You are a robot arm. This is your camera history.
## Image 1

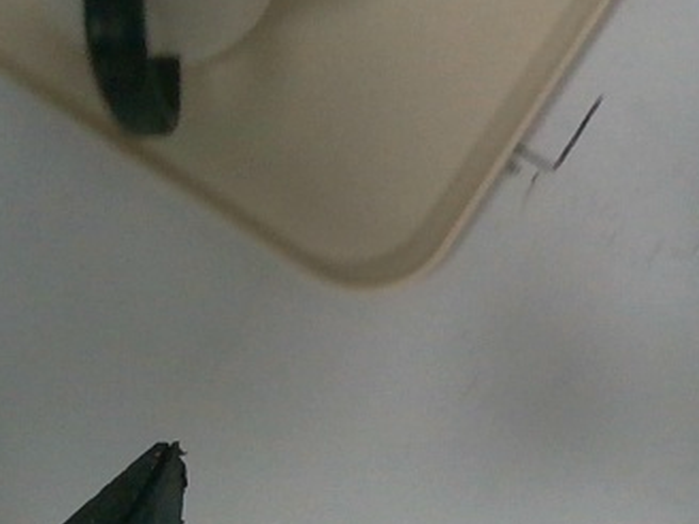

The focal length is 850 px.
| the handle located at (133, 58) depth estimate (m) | 0.24 |
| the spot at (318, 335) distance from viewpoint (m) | 0.29 |
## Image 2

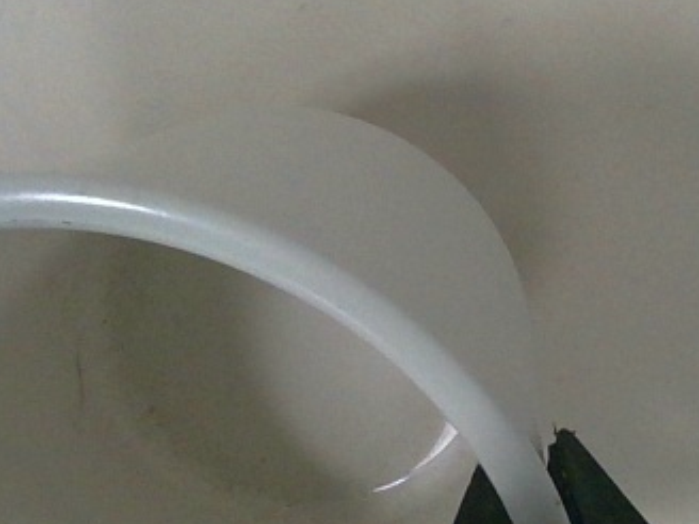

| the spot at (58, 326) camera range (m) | 0.16 |
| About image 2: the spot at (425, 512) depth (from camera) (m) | 0.18 |
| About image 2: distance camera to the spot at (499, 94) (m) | 0.19 |
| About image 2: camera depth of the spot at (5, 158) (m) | 0.20 |
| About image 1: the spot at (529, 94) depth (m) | 0.31 |
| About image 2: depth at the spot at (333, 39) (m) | 0.19 |
